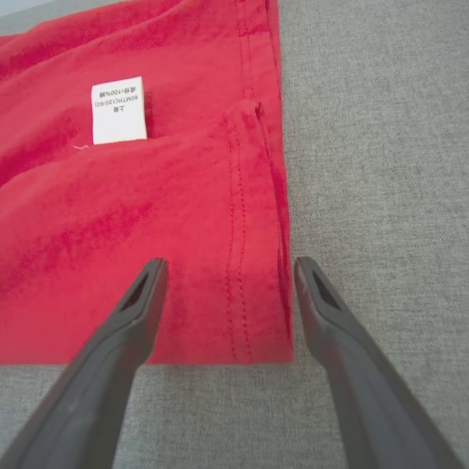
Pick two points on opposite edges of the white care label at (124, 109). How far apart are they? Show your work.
Actual span ≈ 2.5 cm
Endpoints: (92, 113), (143, 107)
Span in pixels = √((143 - 92)² + (113 - 107)²) = 51 px
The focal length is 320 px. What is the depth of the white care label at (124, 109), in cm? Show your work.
Distance = focal length × actual span / span in pixels = 320 × 2.5 / 51 = 15.7 cm
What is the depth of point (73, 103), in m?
0.164
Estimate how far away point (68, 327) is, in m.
0.117
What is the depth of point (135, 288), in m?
0.091
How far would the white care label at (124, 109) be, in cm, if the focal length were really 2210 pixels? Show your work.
Distance = focal length × actual span / span in pixels = 2210 × 2.5 / 51 = 108.3 cm
